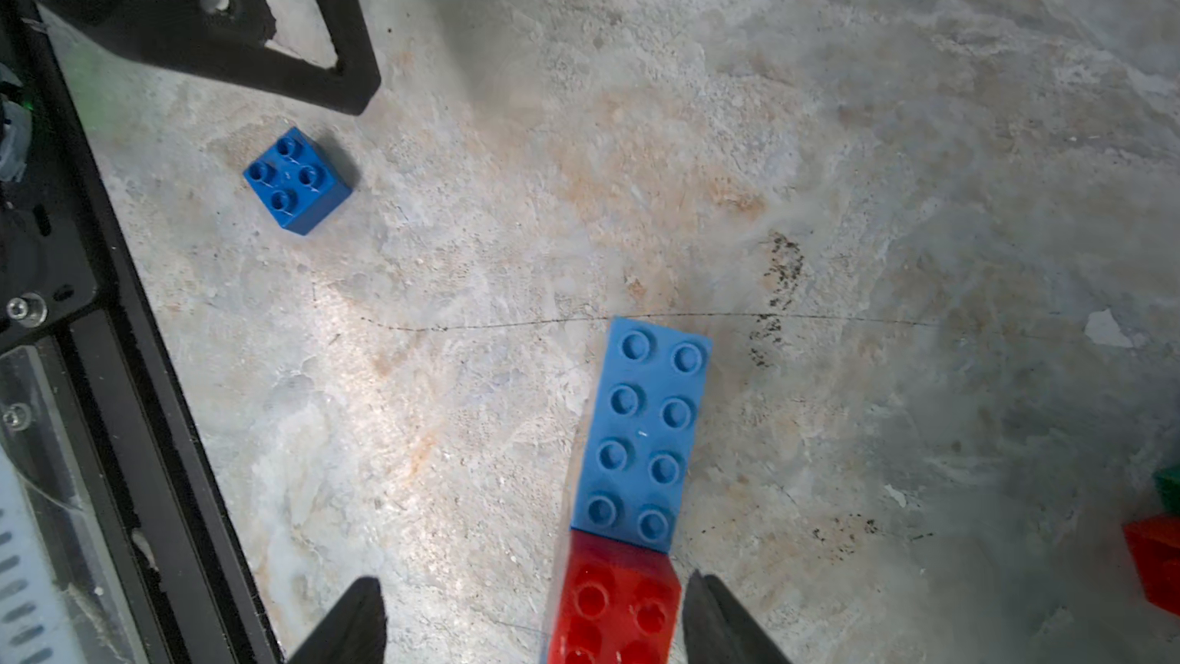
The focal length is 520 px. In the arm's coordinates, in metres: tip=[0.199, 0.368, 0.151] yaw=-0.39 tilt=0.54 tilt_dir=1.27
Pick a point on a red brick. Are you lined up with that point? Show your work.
Red brick: pixel (614, 620)
Spot straight below the gripper: (538, 454)
Gap right in the image ~ 0.022 m
Gap up in the image ~ -0.024 m
Image right, in the arm's axes = (cos(yaw), sin(yaw)) = (cos(-0.39), sin(-0.39)) = (0.925, -0.380)
Image up, in the arm's axes = (-sin(yaw), cos(yaw)) = (0.380, 0.925)
Move = gap right * image right + gap up * image up = 0.022 * (0.925, -0.380) + (-0.024) * (0.380, 0.925) = (0.011, -0.031) m
New position = tip + move = (0.199, 0.368) + (0.011, -0.031) = (0.210, 0.337) m
Distance to move = sqrt(0.011**2 + (-0.031)**2) = 0.033 m
Lined up (within 0.02 m)? 0.033 >= 0.02, so no
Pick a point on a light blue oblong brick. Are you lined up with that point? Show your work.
Light blue oblong brick: pixel (646, 428)
Spot straight below the gripper: (538, 454)
Gap right in the image ~ 0.034 m
Gap up in the image ~ 0.022 m
Image right, in the arm's axes = (cos(yaw), sin(yaw)) = (cos(-0.39), sin(-0.39)) = (0.925, -0.380)
Image up, in the arm's axes = (-sin(yaw), cos(yaw)) = (0.380, 0.925)
Move = gap right * image right + gap up * image up = 0.034 * (0.925, -0.380) + 0.022 * (0.380, 0.925) = (0.040, 0.007) m
New position = tip + move = (0.199, 0.368) + (0.040, 0.007) = (0.239, 0.375) m
Distance to move = sqrt(0.040**2 + 0.007**2) = 0.041 m
Lined up (within 0.02 m)? 0.041 >= 0.02, so no
